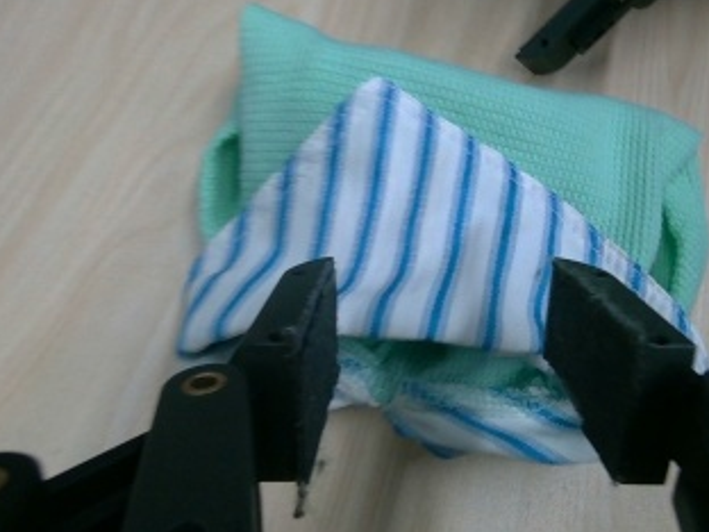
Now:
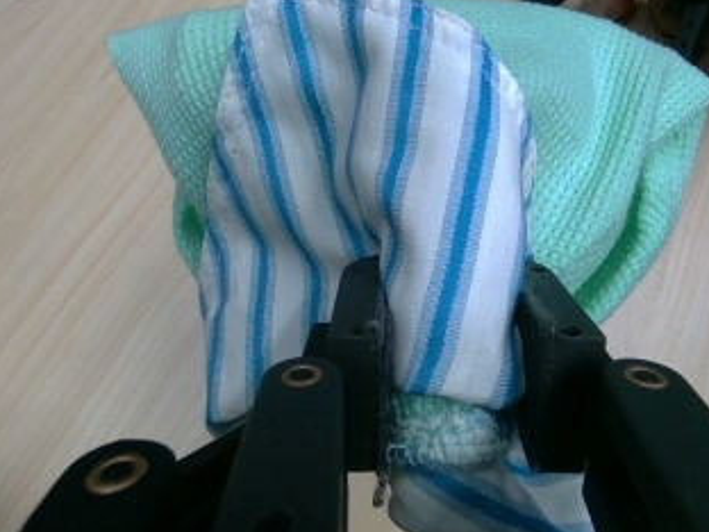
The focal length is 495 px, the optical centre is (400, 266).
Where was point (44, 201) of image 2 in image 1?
out of view
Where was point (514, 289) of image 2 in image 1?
moved
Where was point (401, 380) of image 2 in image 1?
moved
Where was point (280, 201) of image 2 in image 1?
moved
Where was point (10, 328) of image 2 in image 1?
out of view
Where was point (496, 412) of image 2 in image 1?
moved
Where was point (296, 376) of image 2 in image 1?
on the gripper
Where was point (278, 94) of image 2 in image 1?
moved
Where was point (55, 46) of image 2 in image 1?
out of view
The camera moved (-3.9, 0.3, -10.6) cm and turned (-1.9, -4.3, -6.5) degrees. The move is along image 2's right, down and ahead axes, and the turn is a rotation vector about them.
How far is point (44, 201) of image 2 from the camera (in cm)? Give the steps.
Same point in image 1: out of view, so can't triangulate
Depth by eye ≈ 27.4 cm
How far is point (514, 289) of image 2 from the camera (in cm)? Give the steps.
Same point in image 1: it moved, so can't triangulate
Depth by eye ≈ 8.7 cm
